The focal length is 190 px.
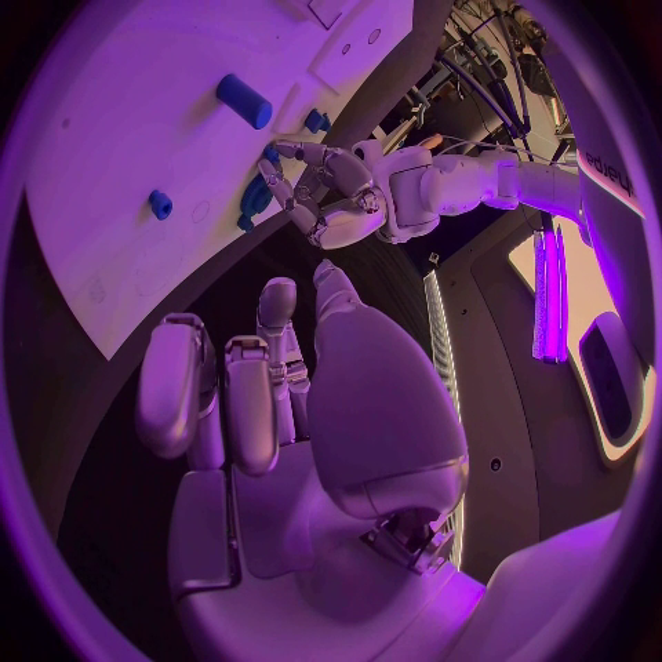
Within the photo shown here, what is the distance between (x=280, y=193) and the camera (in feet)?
0.598

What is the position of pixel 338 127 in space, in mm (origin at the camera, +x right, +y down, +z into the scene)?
(26, -336, 296)

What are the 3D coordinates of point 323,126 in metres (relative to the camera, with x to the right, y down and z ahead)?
(-0.004, -0.230, 0.201)

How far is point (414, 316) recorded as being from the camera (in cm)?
220.7

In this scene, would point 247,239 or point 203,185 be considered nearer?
point 203,185

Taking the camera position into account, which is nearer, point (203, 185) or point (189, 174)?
point (189, 174)

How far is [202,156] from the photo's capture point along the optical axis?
103 millimetres

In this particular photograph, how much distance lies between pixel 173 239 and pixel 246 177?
10.2 cm

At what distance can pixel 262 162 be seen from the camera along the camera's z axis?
0.178m

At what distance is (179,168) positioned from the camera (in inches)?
3.62

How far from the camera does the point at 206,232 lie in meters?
0.182

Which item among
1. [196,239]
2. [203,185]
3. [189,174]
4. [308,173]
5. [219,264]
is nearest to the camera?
[189,174]

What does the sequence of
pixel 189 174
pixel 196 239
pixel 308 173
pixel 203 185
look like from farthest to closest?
pixel 308 173
pixel 196 239
pixel 203 185
pixel 189 174

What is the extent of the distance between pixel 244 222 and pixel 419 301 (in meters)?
2.841

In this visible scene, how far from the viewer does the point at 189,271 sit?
19.8 cm

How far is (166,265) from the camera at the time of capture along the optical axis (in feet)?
0.478

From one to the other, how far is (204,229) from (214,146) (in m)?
0.090

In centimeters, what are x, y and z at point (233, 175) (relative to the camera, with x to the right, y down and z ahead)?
(-9.9, -13.2, 15.8)

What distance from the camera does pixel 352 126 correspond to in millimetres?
344

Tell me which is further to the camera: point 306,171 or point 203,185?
point 306,171

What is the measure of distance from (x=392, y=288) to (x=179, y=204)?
2069 millimetres
